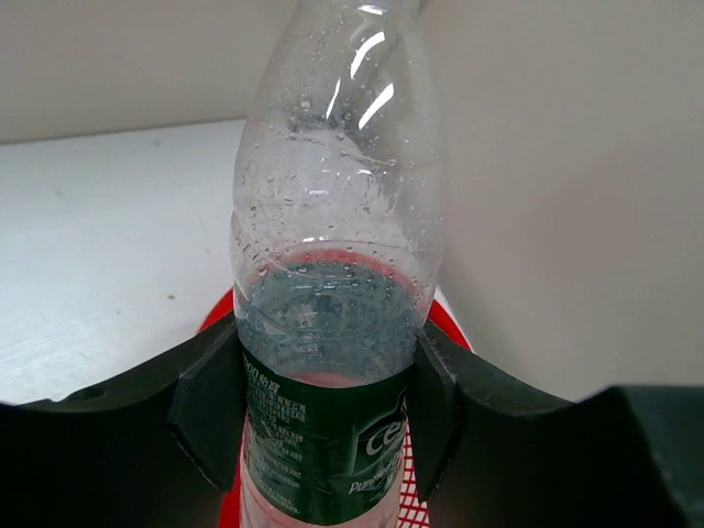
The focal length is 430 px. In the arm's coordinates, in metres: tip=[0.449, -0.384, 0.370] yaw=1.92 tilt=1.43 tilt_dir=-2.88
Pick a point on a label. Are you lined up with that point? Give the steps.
Label: pixel (323, 446)
Going straight down, the gripper lands at: (142, 439)
Error right in the picture ≈ -0.007 m (as if seen from straight overhead; perspective puts the point's pixel right of the landing spot)
Error up in the picture ≈ -0.044 m
Picture right, in the arm's axes = (cos(yaw), sin(yaw)) = (cos(1.92), sin(1.92)) = (-0.342, 0.940)
Picture up, in the arm's axes = (-sin(yaw), cos(yaw)) = (-0.940, -0.342)
Move = error right × picture right + error up × picture up = -0.007 × (-0.342, 0.940) + (-0.044) × (-0.940, -0.342) = (0.044, 0.008) m
Goal = tip + move = (0.449, -0.384) + (0.044, 0.008) = (0.493, -0.376) m
Length of the move = √(0.044² + 0.008²) = 0.045 m
Lined up (within 0.02 m)? 0.045 ≥ 0.02, so no
